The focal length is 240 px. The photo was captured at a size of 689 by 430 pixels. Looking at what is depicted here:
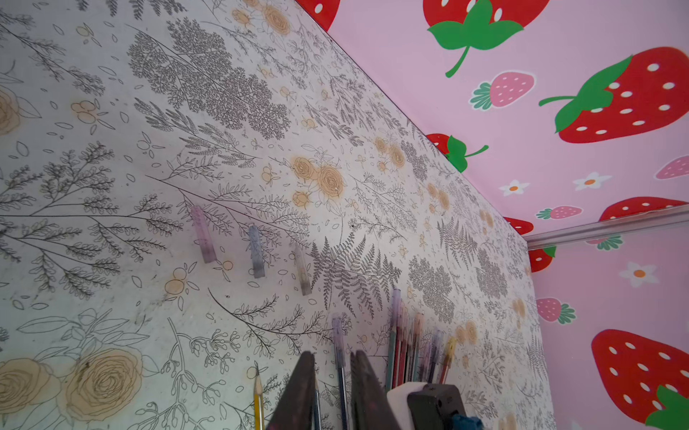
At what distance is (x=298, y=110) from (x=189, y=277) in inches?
8.96

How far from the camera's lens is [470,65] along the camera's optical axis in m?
0.421

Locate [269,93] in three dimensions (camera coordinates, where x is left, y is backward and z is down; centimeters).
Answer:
(8.1, -29.5, -14.9)

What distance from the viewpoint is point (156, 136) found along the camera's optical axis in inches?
8.24

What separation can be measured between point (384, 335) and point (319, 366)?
99mm

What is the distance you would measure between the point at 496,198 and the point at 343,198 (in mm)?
552

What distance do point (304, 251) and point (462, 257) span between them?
0.361m

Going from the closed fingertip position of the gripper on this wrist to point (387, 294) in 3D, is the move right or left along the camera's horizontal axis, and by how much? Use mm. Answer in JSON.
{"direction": "right", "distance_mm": 70}

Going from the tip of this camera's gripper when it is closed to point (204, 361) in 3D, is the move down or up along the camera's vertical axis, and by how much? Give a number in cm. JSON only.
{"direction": "down", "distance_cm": 5.1}

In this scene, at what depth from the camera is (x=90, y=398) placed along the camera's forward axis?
0.491 feet

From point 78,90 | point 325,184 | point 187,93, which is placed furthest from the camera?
point 325,184

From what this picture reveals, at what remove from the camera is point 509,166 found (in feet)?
1.882

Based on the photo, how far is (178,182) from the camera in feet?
0.691

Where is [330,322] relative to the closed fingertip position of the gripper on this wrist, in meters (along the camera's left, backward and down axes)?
(0.006, -0.169, 0.052)

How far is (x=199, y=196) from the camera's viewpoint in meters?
0.218

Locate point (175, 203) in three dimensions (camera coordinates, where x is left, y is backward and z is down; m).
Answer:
(0.136, -0.205, -0.016)

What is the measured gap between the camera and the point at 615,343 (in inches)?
22.34

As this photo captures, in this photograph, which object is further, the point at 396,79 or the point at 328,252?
the point at 396,79

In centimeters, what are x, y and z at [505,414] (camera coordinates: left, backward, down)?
(-30.2, -42.8, 32.0)

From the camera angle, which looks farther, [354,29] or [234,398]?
[354,29]

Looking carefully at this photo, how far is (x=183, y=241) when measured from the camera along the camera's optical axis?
0.201 meters

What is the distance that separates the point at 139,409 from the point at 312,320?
14.3cm

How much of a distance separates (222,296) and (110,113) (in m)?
0.165

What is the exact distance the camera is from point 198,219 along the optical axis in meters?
0.210

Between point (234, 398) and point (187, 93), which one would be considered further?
point (187, 93)

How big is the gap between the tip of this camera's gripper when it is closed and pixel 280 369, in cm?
15.5

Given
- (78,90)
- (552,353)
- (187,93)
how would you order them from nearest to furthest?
1. (78,90)
2. (187,93)
3. (552,353)
